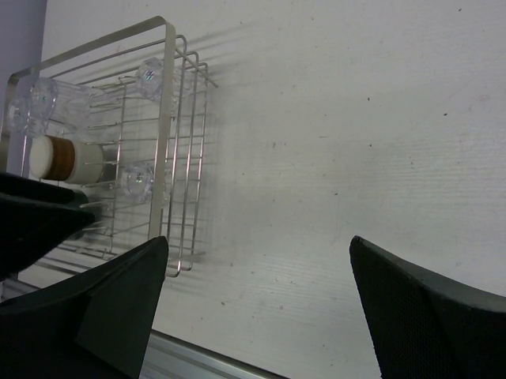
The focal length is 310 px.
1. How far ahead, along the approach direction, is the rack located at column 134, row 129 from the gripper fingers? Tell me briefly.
About 33.0 cm.
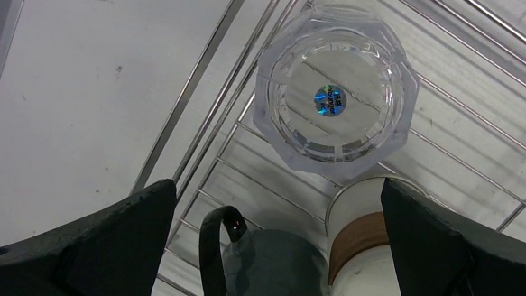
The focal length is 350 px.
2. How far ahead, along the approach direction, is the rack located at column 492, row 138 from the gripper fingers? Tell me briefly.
About 9.1 cm.
